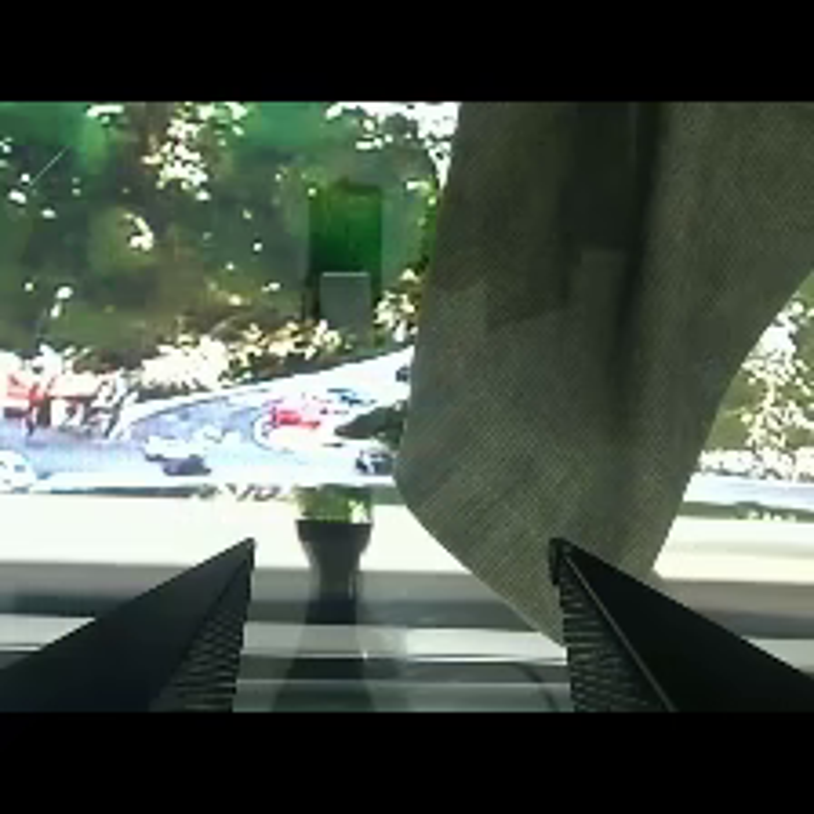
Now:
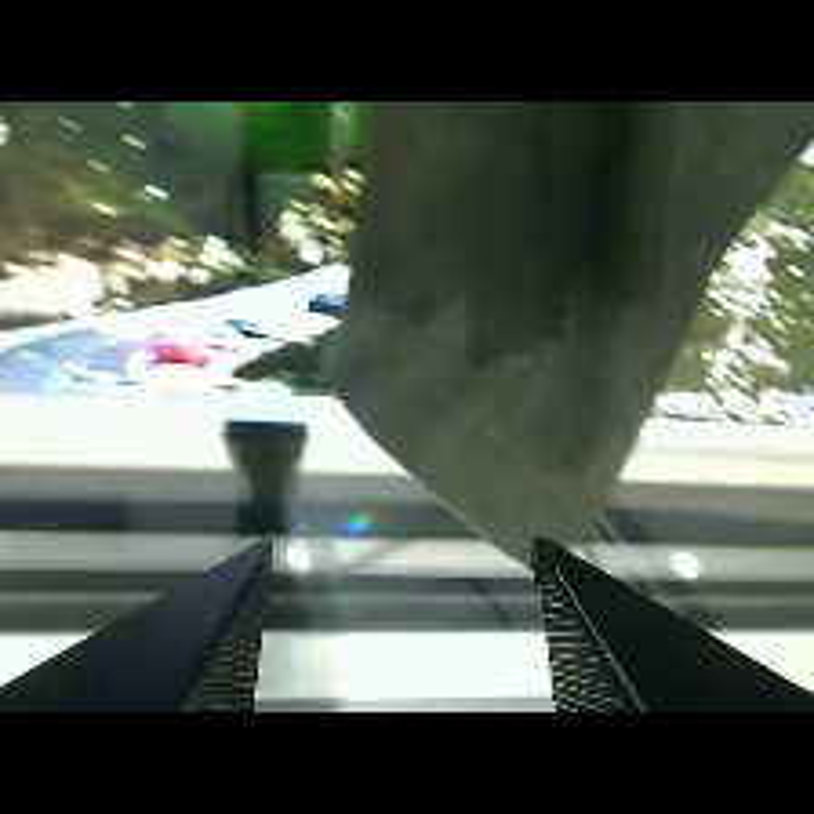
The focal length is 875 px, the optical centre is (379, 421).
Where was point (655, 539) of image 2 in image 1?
hidden
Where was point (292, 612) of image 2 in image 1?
[359, 695]
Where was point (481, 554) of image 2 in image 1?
[533, 643]
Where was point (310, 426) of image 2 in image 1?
[378, 525]
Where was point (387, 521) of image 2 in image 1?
[446, 611]
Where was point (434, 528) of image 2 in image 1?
[489, 619]
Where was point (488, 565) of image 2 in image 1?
[539, 654]
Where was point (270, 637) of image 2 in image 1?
hidden
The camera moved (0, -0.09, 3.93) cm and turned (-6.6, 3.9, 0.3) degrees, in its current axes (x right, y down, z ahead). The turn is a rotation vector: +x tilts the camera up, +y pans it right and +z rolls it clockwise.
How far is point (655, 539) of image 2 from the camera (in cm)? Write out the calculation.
Match in image 1: hidden, so can't triangulate
Depth ~ 31.7 cm
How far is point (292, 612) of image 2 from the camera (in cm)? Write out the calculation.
Match in image 1: (359, 695)
Lens distortion: small
Corrected for the turn = (359, 695) rotated by (6.6, -3.9, -0.3) degrees = (302, 589)
Shift in y = 589 - 612 = -23 px
Pixels from centre = 589 - 421 = 168 px
Depth = (focal length * move down - pixels from centre * move ahead) / shift = (875 * (-0.09) - 168 * 3.93) / (-23) = (-78.75 - 660.24) / (-23) = -738.99 / (-23) = 32.1 cm
